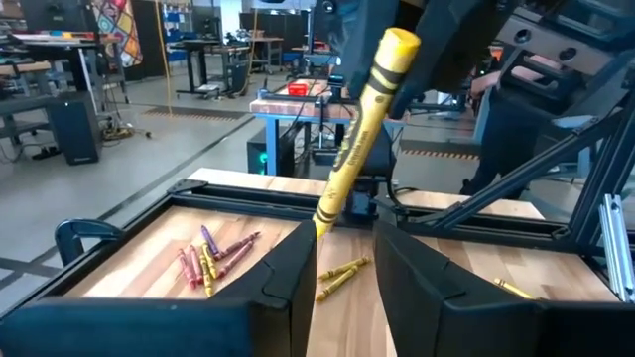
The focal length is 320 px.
Along the gripper's pointing direction, the gold crayon at (347, 276) lies ahead of the fingertips by 28.6 cm.
Aiming the end effector at the yellow crayon at (400, 43) requires, in the camera image, a move up.
To bring the jaws onto the gold crayon at (347, 276) vertically in the wrist view, the gripper should travel 22.6 cm down.
Taken left-right from the claw, the yellow crayon at (400, 43) is located 1.0 cm to the right.
